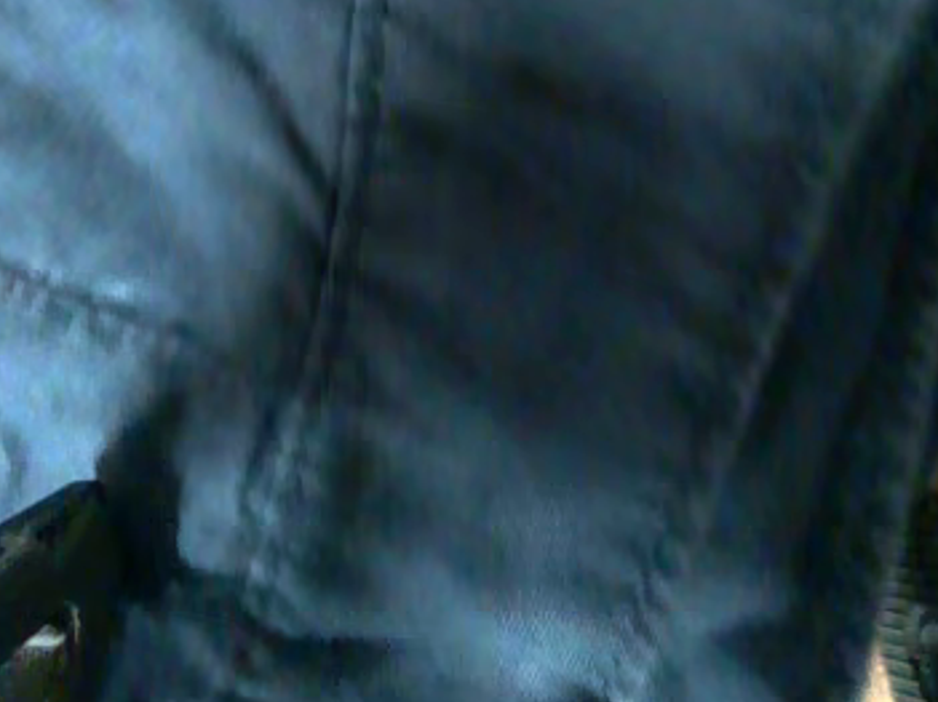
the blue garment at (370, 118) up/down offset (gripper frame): Up by 4.6 cm.
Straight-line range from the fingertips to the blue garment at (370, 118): 4.8 cm.
